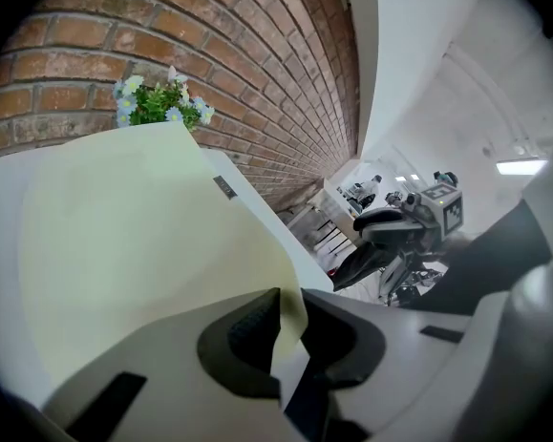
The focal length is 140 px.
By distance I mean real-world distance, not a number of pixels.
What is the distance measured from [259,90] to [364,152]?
2.271 metres

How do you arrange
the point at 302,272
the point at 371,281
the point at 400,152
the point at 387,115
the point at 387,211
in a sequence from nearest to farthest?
the point at 387,211 < the point at 302,272 < the point at 387,115 < the point at 400,152 < the point at 371,281

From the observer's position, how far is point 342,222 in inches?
55.67

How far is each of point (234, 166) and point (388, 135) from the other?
10.195ft

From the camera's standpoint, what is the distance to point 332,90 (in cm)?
55.8

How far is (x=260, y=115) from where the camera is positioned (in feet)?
1.560

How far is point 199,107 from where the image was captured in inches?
7.77

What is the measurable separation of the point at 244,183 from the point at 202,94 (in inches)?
11.14

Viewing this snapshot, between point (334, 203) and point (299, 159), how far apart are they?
23.80 inches

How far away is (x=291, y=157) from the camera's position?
3.068ft

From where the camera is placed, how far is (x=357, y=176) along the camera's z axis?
3.570 meters

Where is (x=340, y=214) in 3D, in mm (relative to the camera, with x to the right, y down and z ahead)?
(652, -68, 1393)

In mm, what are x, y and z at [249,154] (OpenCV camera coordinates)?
(-125, -311, 630)

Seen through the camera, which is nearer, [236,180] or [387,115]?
[236,180]

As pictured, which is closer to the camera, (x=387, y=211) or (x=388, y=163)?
(x=387, y=211)

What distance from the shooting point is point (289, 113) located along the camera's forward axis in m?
0.554

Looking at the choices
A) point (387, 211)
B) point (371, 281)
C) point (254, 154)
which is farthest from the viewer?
point (371, 281)

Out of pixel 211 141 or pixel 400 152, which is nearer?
pixel 211 141

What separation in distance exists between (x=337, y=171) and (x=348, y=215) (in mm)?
1654

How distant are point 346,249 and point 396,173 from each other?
9.173 feet

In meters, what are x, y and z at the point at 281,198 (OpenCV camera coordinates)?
(0.053, -0.255, 1.582)

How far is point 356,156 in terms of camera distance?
2.361 meters

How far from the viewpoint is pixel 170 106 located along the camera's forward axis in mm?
173
